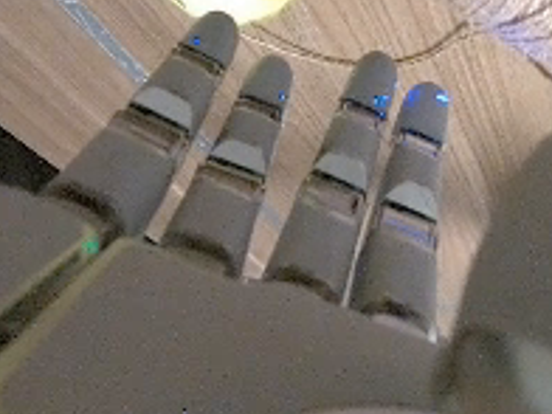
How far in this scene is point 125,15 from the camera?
0.37 meters

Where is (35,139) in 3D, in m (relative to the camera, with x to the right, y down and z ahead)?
(-0.236, -0.065, 0.646)

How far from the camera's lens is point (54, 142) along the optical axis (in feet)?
2.08

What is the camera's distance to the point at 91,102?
1.665 ft

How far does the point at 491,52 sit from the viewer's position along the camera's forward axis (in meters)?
0.28

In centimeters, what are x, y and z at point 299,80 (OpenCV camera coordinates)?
(1.5, -6.9, 36.0)

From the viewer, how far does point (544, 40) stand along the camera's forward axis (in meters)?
0.16

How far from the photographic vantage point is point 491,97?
303mm

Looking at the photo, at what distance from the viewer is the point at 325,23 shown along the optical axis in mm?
302

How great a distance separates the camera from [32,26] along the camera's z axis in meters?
0.43

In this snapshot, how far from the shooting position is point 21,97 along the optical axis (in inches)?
21.76
